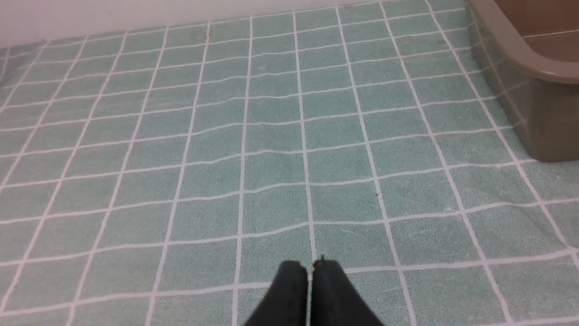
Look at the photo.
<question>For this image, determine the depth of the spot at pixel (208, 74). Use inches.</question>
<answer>roughly 18.6in</answer>
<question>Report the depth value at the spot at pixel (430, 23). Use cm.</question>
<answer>roughly 49.3cm</answer>
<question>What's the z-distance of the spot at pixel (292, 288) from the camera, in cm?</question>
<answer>roughly 9.8cm</answer>
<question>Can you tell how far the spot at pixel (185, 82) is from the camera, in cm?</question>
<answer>roughly 46.9cm</answer>
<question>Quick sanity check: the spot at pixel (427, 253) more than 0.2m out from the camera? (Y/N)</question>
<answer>Y</answer>
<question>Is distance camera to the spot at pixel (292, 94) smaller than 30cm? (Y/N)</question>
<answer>N</answer>
